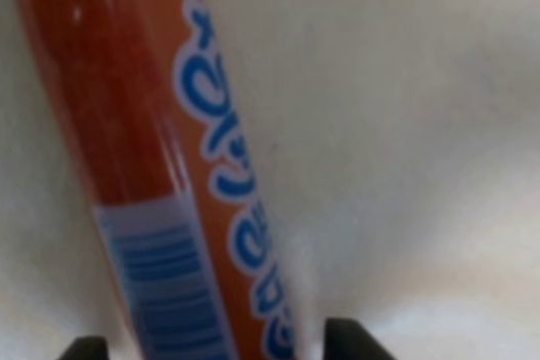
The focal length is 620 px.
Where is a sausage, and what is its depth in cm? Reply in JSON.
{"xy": [132, 121], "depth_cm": 8.9}
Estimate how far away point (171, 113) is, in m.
0.090
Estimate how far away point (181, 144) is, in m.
0.091
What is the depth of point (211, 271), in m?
0.097
